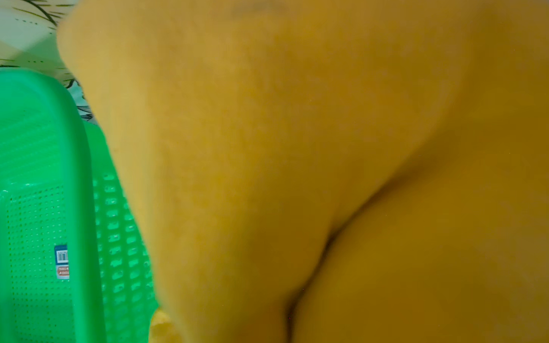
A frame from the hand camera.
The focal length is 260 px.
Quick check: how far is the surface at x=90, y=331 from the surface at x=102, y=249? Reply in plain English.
The vector from the surface at x=90, y=331 to the surface at x=102, y=249 has a length of 4.2 cm.
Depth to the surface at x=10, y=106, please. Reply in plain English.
The distance from the camera to the surface at x=10, y=106 comes out to 18.1 cm.
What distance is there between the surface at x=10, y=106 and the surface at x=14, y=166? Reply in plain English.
The direct distance between the surface at x=10, y=106 and the surface at x=14, y=166 works out to 15.4 cm.
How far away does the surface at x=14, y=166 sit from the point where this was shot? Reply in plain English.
The distance between the lens and the surface at x=14, y=166 is 29.1 cm.
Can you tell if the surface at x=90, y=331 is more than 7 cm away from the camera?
Yes.
